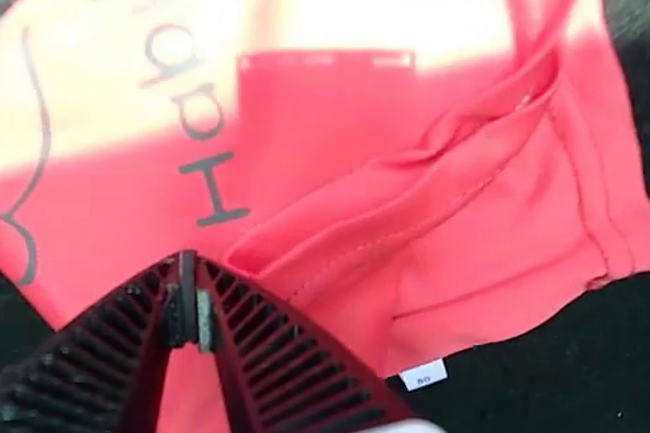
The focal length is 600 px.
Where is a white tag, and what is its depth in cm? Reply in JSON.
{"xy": [420, 377], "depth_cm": 19.2}
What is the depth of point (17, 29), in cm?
15.5
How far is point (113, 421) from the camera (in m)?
0.086
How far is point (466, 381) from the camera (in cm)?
19.5
